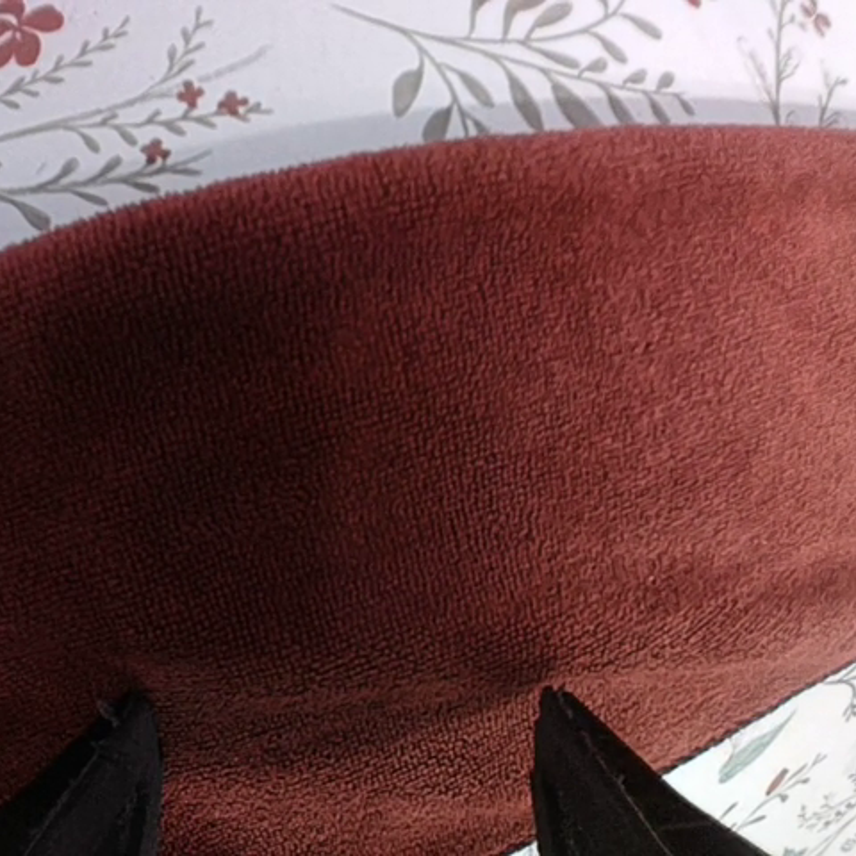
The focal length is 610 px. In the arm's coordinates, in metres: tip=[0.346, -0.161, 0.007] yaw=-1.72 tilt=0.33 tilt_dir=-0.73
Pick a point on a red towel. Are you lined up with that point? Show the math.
Red towel: at (343, 455)
Spot straight below the gripper: (344, 720)
Gap right in the image ≈ 0.000 m
Gap up in the image ≈ 0.047 m
Image right, in the arm's axes = (cos(yaw), sin(yaw)) = (cos(-1.72), sin(-1.72)) = (-0.149, -0.989)
Image up, in the arm's axes = (-sin(yaw), cos(yaw)) = (0.989, -0.149)
Move = gap right × image right + gap up × image up = 0.000 × (-0.149, -0.989) + 0.047 × (0.989, -0.149) = (0.046, -0.007) m
Goal = tip + move = (0.346, -0.161) + (0.046, -0.007) = (0.392, -0.168) m
Distance to move = √(0.046² + (-0.007)²) = 0.047 m
Lined up (within 0.02 m)? 0.047 ≥ 0.02, so no
